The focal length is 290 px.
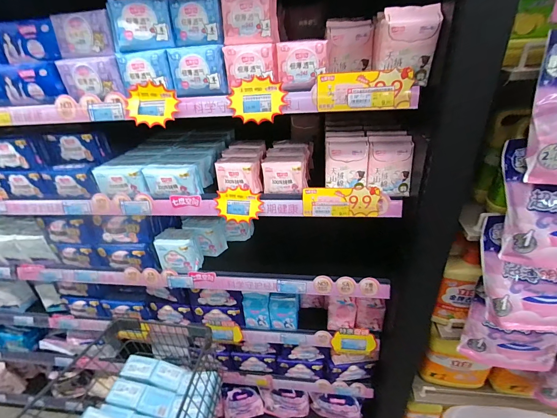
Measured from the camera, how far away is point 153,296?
1.016 meters

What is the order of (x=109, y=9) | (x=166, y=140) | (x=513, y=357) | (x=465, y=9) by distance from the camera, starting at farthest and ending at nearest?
1. (x=166, y=140)
2. (x=513, y=357)
3. (x=109, y=9)
4. (x=465, y=9)

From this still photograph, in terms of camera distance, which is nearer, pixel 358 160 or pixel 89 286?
pixel 358 160

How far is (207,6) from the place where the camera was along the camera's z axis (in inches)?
23.43

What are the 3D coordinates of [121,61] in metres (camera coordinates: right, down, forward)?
(-0.335, -0.314, 0.625)

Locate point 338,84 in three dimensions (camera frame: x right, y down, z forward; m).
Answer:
(0.119, -0.247, 0.582)

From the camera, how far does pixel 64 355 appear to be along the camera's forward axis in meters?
1.275

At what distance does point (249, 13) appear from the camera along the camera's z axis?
575 mm

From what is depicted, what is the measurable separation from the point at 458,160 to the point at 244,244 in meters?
0.721

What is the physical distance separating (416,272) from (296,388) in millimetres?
699

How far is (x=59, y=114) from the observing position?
2.245 ft

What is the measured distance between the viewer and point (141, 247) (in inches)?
34.62

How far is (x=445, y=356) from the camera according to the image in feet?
2.945

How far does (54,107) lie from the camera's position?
676 millimetres

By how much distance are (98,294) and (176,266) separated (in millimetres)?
395

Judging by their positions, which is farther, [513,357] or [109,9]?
[513,357]

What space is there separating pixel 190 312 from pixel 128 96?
71.2 cm

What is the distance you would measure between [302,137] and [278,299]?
1.806 ft

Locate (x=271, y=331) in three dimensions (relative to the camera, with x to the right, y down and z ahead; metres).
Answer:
(-0.023, 0.414, 0.992)

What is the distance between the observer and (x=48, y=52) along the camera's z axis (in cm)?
68.2

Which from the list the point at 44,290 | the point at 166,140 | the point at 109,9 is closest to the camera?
the point at 109,9

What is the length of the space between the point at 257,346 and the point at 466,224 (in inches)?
31.27

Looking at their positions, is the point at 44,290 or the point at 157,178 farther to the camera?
the point at 44,290
